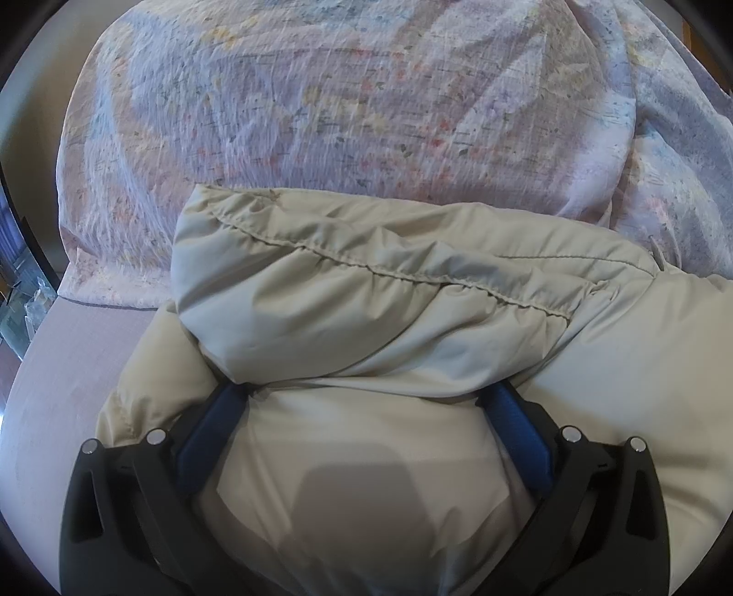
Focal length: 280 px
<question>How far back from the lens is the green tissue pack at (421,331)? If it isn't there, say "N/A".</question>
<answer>N/A</answer>
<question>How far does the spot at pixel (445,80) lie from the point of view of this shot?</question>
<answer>Close to 0.107 meters.</answer>
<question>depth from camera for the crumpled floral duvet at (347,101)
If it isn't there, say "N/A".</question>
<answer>Looks like 0.113 meters.</answer>
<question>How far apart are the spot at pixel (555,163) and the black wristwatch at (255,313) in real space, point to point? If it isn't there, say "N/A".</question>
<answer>N/A</answer>
